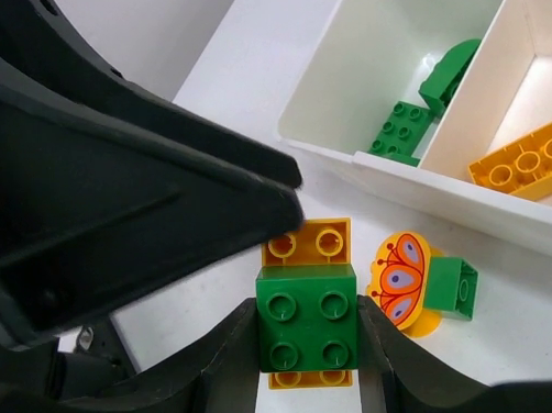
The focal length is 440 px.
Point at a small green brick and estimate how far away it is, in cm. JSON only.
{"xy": [451, 287], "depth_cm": 24.5}
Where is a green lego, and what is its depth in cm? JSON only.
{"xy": [307, 303], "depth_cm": 13.4}
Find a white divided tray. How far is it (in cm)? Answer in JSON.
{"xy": [361, 66], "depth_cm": 31.0}
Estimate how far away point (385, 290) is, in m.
0.269
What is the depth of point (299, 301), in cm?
13.4
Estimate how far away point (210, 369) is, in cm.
8.6
